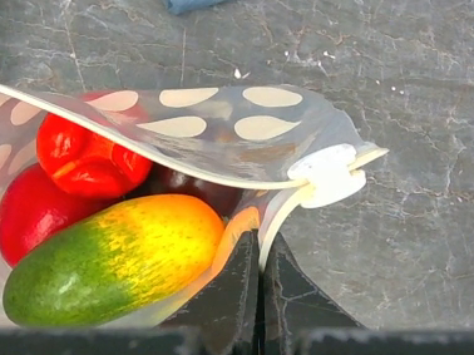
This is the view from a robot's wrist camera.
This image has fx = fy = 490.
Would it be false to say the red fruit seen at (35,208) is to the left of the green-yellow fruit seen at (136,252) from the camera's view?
no

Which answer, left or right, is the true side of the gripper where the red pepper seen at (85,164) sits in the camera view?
left

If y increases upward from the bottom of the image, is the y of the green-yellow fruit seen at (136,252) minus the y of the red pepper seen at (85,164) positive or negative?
negative

